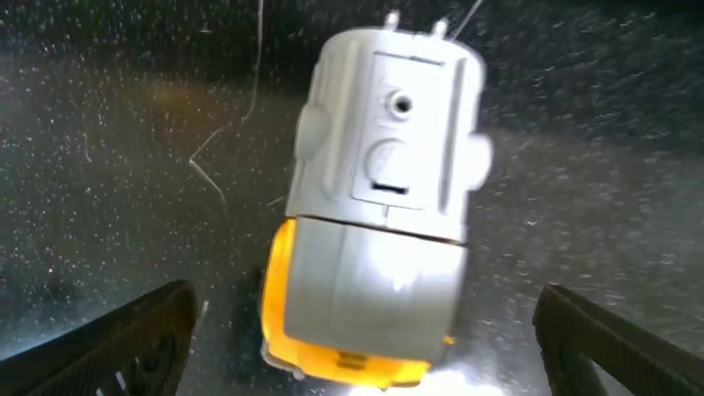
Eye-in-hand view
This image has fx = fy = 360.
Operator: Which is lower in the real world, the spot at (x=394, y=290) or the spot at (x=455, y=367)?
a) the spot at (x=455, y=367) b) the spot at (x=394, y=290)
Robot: a
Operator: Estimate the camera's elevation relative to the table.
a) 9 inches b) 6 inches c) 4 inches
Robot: b
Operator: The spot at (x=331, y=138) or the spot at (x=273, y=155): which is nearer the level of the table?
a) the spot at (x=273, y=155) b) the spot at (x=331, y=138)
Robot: a
